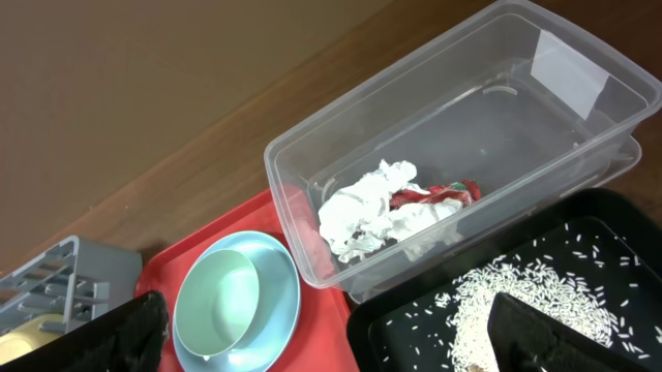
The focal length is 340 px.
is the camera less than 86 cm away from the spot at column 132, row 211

yep

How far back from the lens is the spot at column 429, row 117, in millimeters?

That's 431 mm.

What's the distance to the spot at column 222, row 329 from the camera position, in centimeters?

Looks like 40.6 cm.

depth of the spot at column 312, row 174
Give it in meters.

The depth is 0.445 m.

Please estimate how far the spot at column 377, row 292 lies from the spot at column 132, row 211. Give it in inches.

It's about 18.9 in.

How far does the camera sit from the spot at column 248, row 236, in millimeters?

That's 442 mm.

